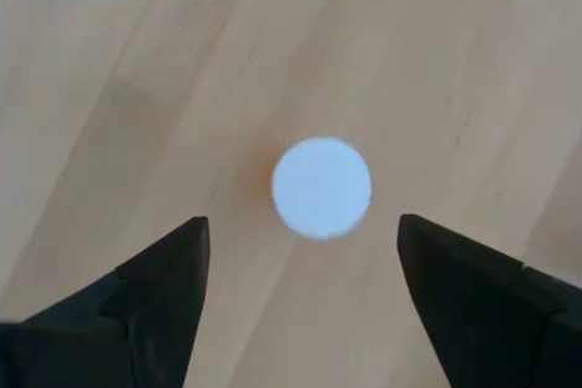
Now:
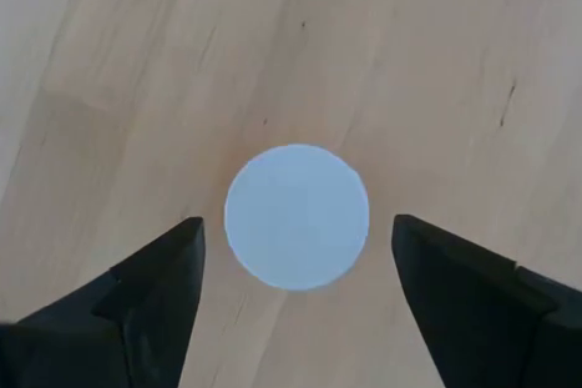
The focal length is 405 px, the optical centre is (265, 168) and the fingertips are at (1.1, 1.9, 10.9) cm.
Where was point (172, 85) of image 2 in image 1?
[219, 84]
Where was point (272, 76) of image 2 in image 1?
[295, 87]
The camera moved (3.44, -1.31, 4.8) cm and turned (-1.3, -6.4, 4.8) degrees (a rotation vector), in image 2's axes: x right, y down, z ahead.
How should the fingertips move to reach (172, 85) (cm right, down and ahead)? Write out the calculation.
In image 1: (219, 84)
Lens distortion: small
Corrected for the turn = (219, 84) rotated by (1.3, 6.4, -4.8) degrees = (257, 77)
Shift in x = 257 − 172 = 85 px
Pixels from centre = 257 − 265 = -8 px
Depth = (focal length × move right − pixels from centre × move ahead) ÷ shift = (405 × 3.44 − (-8) × 4.8) ÷ 85 = (1393.2 − (-38.4)) ÷ 85 = 1431.6 ÷ 85 = 16.8 cm
Right of the camera = (x − centre x) × depth ÷ focal length = (172 − 265) × 16.8 ÷ 405 = -3.9 cm
Down from the camera = (y − centre y) × depth ÷ focal length = (85 − 168) × 16.8 ÷ 405 = -3.4 cm
Offset = (right, down, depth) − fingertips = (-3.9, -3.4, 16.8) − (1.1, 1.9, 10.9) = (-5.0, -5.3, 5.9) cm
Would the fingertips close on that exact spot? no
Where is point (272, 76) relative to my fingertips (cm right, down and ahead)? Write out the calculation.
In image 1: (295, 87)
Lens distortion: small
Corrected for the turn = (295, 87) rotated by (1.3, 6.4, -4.8) degrees = (334, 72)
Shift in x = 334 − 272 = 62 px
Pixels from centre = 334 − 265 = 69 px
Depth = (focal length × move right − pixels from centre × move ahead) ÷ shift = (405 × 3.44 − 69 × 4.8) ÷ 62 = (1393.2 − 331.2) ÷ 62 = 1062 ÷ 62 = 17.1 cm
Right of the camera = (x − centre x) × depth ÷ focal length = (272 − 265) × 17.1 ÷ 405 = 0.3 cm
Down from the camera = (y − centre y) × depth ÷ focal length = (76 − 168) × 17.1 ÷ 405 = -3.9 cm
Offset = (right, down, depth) − fingertips = (0.3, -3.9, 17.1) − (1.1, 1.9, 10.9) = (-0.8, -5.8, 6.2) cm
Would the fingertips close on that exact spot? no
